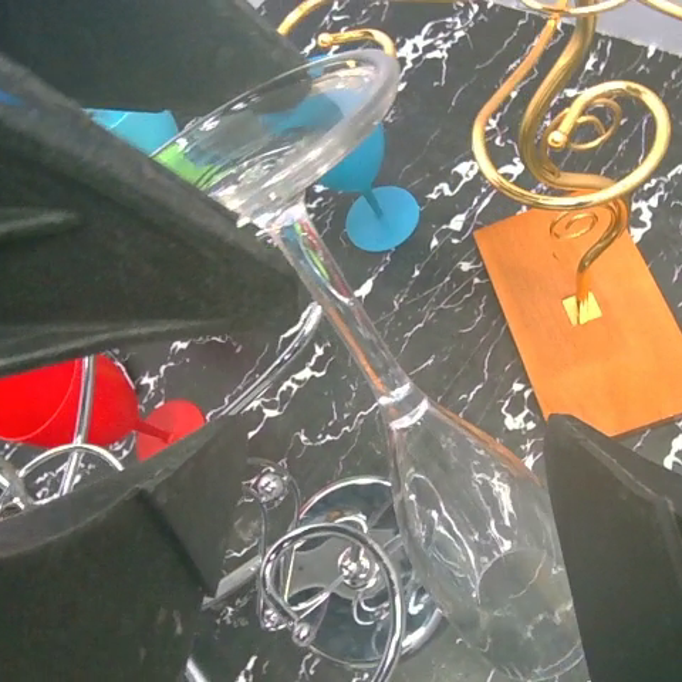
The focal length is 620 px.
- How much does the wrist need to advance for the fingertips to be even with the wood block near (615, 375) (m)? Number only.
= 0.201
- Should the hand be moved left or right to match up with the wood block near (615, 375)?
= right
